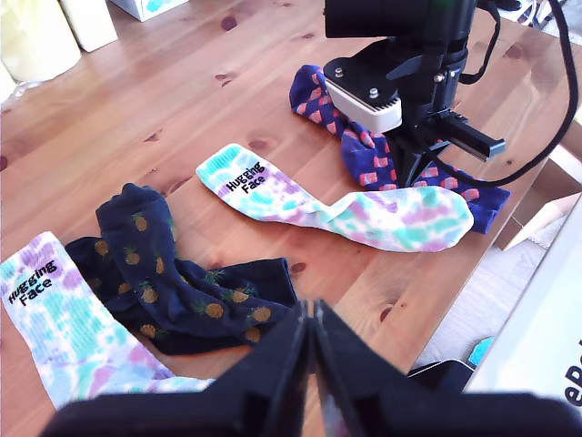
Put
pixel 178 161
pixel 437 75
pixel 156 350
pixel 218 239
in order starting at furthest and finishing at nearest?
pixel 178 161 > pixel 218 239 > pixel 156 350 > pixel 437 75

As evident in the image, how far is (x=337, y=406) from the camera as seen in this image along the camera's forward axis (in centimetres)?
8.8

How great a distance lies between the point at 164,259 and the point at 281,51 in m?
0.404

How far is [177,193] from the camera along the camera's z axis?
48.1cm

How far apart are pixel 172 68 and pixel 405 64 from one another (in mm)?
419

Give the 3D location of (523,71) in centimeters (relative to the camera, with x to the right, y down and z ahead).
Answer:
(33.3, -22.4, 60.9)

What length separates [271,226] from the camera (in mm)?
455

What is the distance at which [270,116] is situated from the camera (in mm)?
555

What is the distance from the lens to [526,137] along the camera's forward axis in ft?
1.742

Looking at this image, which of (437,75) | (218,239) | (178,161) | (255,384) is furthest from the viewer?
(178,161)

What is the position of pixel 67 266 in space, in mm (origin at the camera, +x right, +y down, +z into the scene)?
(-220, 41, 396)

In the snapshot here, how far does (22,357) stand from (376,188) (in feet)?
1.281

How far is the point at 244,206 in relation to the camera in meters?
0.465

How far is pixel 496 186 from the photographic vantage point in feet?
1.433

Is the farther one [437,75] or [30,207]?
[30,207]

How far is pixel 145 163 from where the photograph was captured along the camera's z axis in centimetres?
50.8

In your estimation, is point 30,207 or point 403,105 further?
point 30,207

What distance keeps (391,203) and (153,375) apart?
0.850 feet

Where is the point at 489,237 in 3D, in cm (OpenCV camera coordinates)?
(20.7, 1.5, 44.4)

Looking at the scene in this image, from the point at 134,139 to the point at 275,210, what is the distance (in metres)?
0.220

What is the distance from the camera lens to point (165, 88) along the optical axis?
1.928 feet

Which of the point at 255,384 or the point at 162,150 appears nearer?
the point at 255,384

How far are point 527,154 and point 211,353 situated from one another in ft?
1.448
